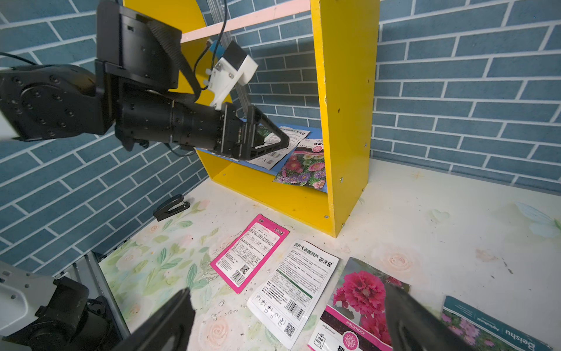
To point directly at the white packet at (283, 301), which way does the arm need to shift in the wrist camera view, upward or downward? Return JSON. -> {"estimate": "down"}
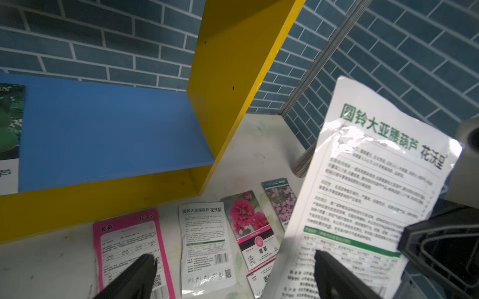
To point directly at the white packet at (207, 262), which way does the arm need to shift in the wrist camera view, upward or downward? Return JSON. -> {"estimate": "down"}
